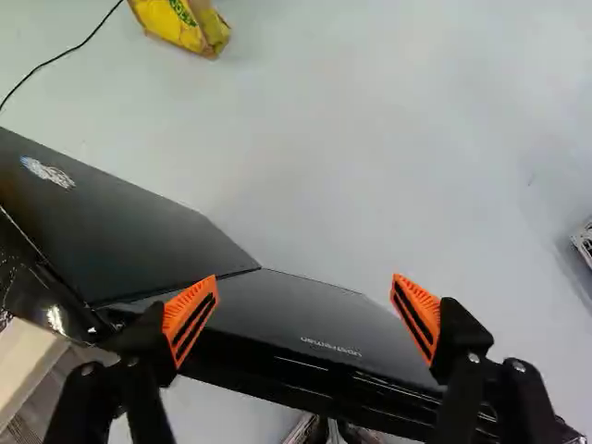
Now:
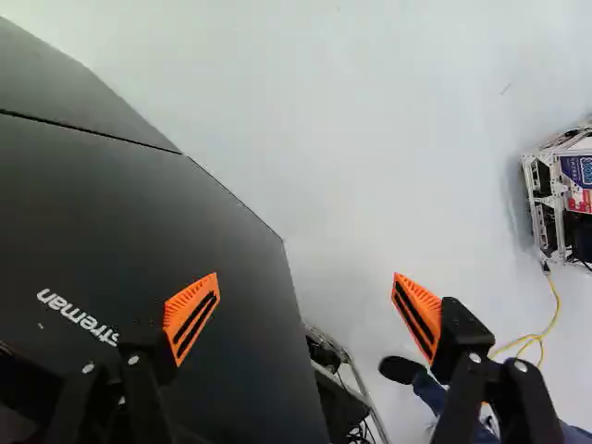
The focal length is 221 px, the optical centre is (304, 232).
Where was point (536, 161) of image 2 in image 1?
[588, 240]
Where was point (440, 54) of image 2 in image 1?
[459, 167]
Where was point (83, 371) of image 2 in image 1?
on the gripper
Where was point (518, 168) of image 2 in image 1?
[571, 248]
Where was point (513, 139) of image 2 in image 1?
[554, 221]
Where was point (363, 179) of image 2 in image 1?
[413, 274]
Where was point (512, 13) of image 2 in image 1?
[515, 125]
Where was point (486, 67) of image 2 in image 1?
[503, 168]
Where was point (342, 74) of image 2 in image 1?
[380, 194]
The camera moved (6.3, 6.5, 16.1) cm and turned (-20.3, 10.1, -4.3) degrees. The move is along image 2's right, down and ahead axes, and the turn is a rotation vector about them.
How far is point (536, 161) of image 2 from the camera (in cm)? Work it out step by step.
Match in image 1: (588, 240)
Lens distortion: too large to triangulate
Depth by eye ≈ 90.4 cm
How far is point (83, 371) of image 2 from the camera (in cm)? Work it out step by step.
Match in image 1: it moves with the camera, so can't triangulate
Depth by eye ≈ 9.6 cm
